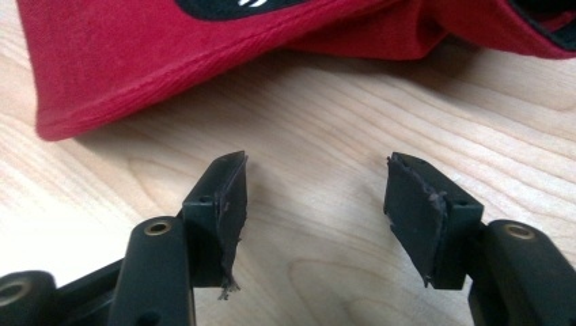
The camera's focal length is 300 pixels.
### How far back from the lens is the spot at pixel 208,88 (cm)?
16.3

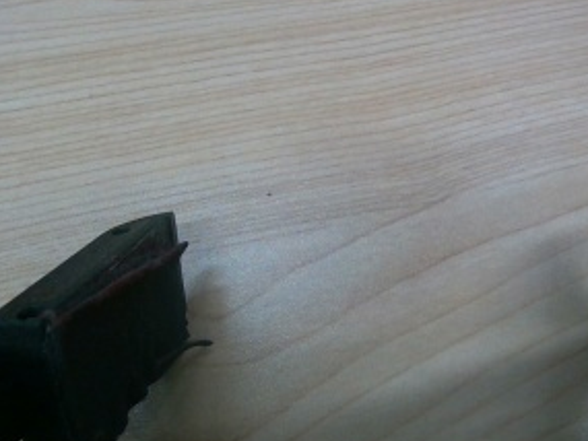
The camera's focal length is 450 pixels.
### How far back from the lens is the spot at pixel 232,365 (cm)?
10.1

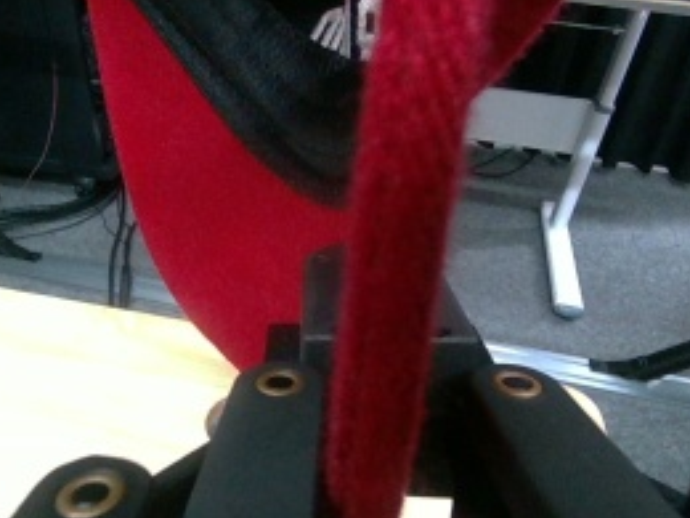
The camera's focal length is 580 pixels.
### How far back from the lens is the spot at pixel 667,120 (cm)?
197.3

